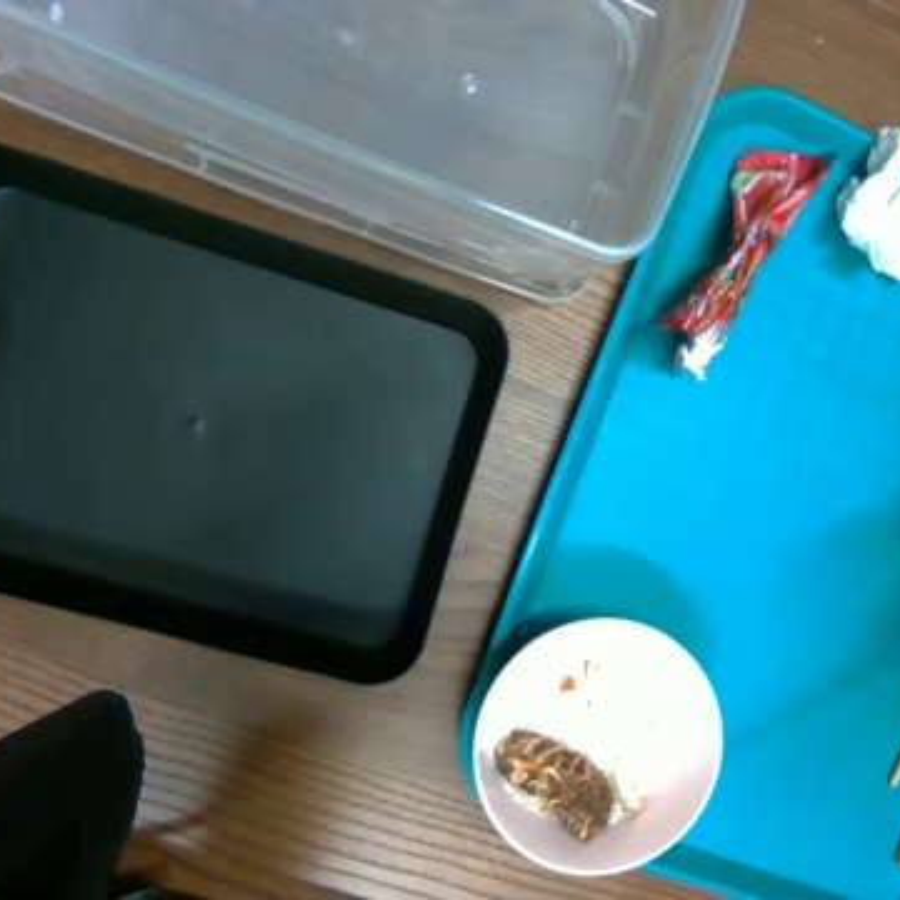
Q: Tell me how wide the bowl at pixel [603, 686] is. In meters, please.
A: 0.124 m
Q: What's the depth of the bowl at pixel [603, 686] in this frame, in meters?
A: 0.411 m
